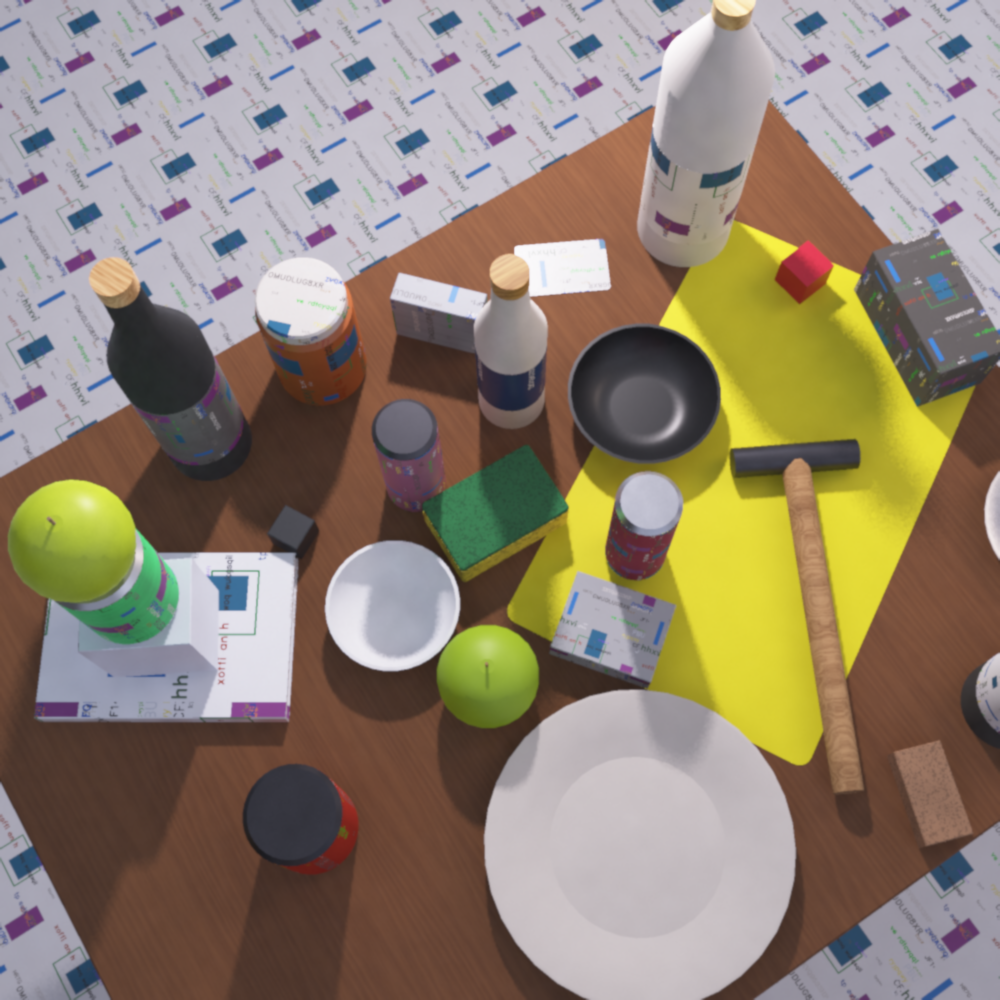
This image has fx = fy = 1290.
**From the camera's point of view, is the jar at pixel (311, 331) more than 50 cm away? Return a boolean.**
true

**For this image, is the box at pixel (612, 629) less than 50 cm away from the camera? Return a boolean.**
false

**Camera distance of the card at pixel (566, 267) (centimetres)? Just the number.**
122.0

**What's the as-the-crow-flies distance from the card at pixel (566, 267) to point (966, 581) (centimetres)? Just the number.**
46.0

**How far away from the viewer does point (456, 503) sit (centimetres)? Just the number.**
110.1

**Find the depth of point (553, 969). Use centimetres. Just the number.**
99.3

